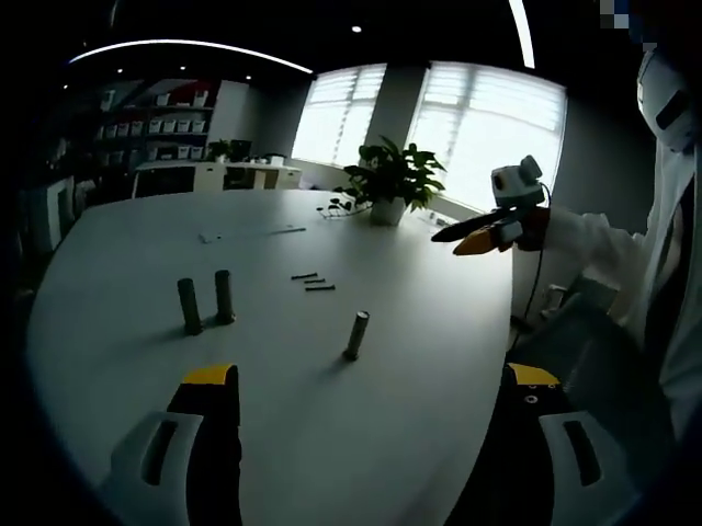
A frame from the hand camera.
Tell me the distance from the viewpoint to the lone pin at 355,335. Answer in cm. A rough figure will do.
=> 24
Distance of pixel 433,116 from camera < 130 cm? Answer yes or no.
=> no
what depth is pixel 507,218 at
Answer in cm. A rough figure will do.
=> 27
